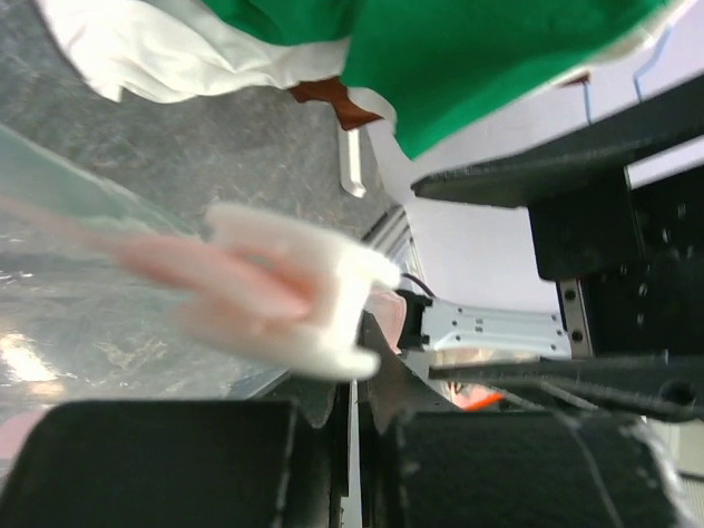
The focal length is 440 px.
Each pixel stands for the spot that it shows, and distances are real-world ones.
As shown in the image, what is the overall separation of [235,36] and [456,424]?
18.79 inches

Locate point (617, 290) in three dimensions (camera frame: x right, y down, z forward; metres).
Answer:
(0.118, 0.012, 0.191)

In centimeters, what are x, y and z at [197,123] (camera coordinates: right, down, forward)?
(-15.7, -14.4, 44.7)

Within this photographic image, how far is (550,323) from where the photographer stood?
1.697 ft

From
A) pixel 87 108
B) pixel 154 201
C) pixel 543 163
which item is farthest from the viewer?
pixel 154 201

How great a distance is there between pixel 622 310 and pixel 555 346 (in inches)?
13.45

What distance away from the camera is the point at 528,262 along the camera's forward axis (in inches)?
31.55

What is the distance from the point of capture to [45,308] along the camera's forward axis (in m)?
0.335

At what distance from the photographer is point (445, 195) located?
190 mm

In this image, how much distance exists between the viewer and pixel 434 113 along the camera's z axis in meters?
0.304

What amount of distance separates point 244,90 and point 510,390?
0.460 m

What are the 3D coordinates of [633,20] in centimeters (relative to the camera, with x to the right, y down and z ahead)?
(16.9, -14.6, 25.6)

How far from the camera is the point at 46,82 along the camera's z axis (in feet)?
1.084

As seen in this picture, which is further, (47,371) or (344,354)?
(47,371)

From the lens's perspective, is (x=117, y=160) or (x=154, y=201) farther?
(x=154, y=201)

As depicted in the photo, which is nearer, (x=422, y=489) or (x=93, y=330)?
(x=422, y=489)

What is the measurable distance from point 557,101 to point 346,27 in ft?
1.355

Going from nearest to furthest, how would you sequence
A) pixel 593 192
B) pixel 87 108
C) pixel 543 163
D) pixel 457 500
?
pixel 457 500, pixel 543 163, pixel 593 192, pixel 87 108

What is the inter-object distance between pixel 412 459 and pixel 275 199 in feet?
1.737

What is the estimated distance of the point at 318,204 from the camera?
2.033 ft

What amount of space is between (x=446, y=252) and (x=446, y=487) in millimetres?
864

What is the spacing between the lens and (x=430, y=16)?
1.014ft

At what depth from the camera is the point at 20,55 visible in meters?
0.317
